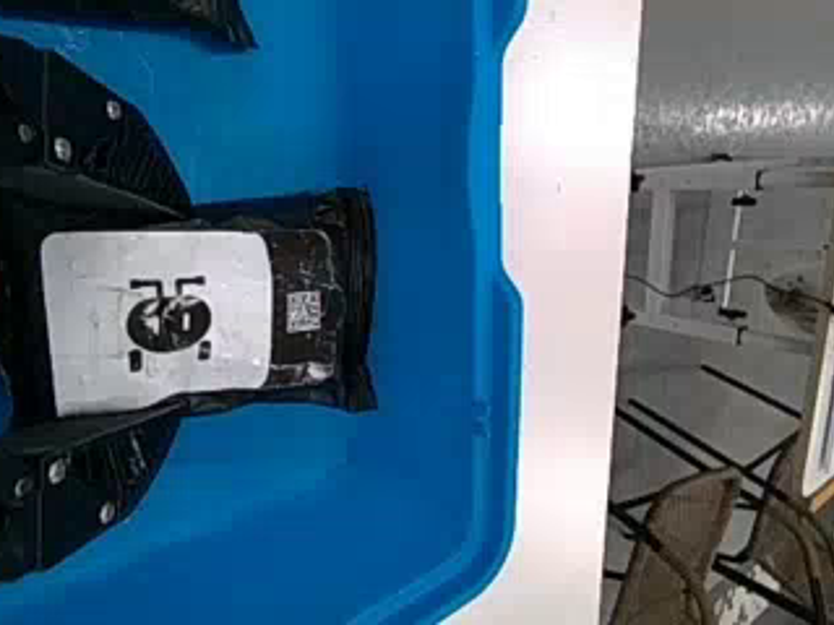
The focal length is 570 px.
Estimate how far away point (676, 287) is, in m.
1.876
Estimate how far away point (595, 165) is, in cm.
33.2
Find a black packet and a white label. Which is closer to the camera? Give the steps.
Black packet: at (316, 227), depth ≈ 20.5 cm
White label: at (157, 295), depth ≈ 16.6 cm
Depths: 16.6 < 20.5
Answer: white label
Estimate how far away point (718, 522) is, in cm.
141.5
